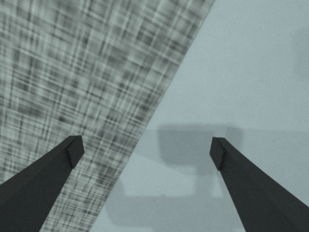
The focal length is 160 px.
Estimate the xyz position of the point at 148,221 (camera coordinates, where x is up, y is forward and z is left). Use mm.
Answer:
(-128, 193, 6)

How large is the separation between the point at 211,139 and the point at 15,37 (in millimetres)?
166

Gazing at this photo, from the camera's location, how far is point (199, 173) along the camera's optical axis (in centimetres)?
16.1

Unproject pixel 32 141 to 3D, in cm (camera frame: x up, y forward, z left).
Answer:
(-2.3, 14.1, 10.8)

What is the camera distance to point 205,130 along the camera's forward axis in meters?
0.140

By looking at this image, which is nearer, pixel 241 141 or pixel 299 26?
pixel 299 26

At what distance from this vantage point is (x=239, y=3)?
10.1 cm

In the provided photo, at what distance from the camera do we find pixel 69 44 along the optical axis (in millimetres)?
108

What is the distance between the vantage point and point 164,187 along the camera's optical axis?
0.555ft

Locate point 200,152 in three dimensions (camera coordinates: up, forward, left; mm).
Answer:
(-34, 150, -43)

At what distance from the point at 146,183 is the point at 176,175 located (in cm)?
3.3

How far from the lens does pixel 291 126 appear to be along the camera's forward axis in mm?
139

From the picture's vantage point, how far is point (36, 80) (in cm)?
11.8

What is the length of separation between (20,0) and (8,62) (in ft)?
0.140

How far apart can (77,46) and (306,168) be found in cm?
23.0

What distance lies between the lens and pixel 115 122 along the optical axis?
0.134m

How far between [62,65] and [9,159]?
0.111 m

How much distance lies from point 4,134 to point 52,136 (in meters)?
0.041

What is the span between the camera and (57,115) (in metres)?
0.131
